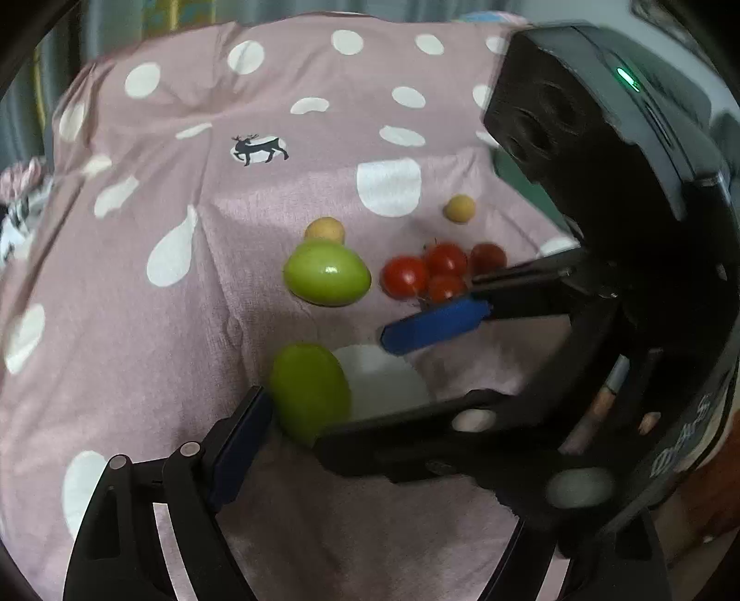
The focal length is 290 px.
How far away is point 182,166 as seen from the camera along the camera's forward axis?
0.243 metres

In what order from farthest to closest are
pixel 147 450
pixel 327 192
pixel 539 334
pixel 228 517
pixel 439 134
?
pixel 439 134, pixel 327 192, pixel 539 334, pixel 147 450, pixel 228 517

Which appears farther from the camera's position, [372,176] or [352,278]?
[372,176]

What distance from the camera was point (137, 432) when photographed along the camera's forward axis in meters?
0.105

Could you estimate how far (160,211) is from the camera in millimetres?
198

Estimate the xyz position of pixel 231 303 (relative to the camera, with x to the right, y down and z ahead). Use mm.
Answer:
(-73, -6, 142)

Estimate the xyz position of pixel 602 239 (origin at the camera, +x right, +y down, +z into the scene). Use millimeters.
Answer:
(84, -27, 74)

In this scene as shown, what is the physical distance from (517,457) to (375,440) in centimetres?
3.5

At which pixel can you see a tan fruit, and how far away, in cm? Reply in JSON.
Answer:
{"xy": [324, 229], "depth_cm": 18.2}

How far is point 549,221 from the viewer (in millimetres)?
216

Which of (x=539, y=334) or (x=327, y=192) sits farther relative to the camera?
(x=327, y=192)

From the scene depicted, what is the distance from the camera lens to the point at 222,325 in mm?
127

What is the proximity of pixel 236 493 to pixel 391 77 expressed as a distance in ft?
2.080

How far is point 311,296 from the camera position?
0.155m

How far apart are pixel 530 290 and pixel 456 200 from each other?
15.0cm

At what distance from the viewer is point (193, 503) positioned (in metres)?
0.049

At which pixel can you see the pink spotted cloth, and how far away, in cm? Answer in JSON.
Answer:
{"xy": [138, 287], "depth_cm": 15.5}

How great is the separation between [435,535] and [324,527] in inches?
2.00

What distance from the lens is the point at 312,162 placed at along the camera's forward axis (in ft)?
0.879
